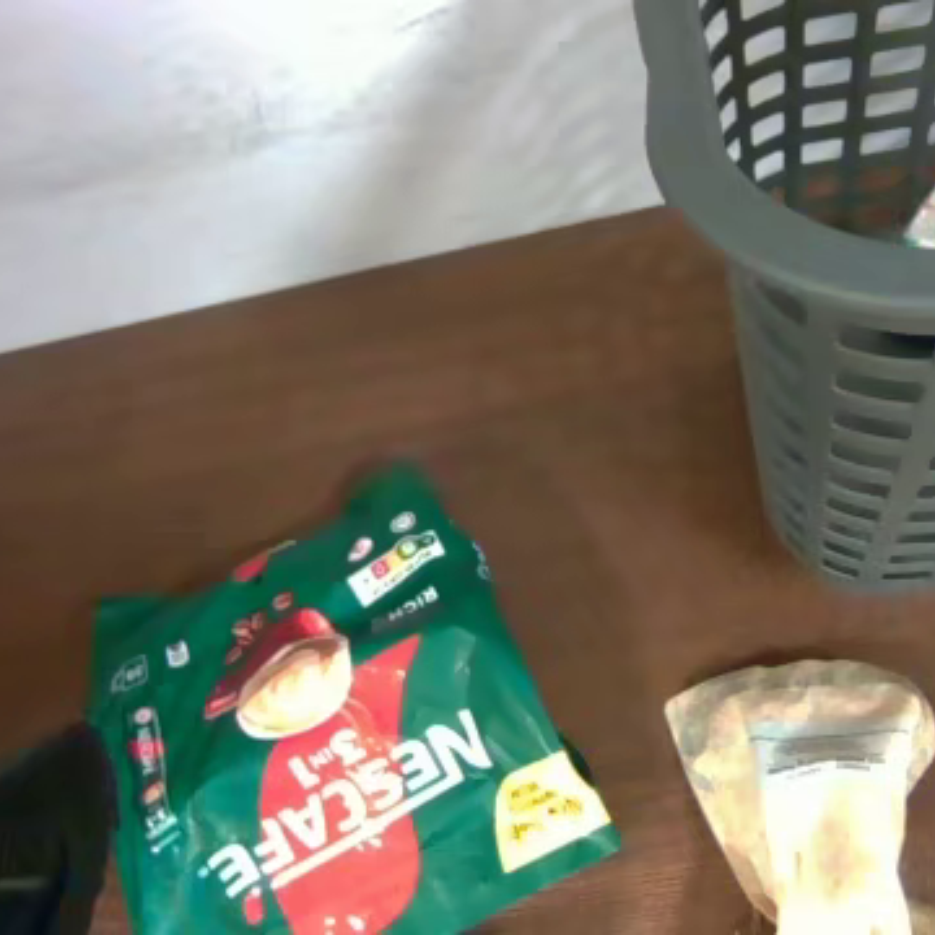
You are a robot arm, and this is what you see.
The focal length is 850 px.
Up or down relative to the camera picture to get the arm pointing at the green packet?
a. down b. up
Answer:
a.
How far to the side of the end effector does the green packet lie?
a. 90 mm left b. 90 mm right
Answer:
a.
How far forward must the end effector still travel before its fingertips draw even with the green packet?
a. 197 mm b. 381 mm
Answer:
a.
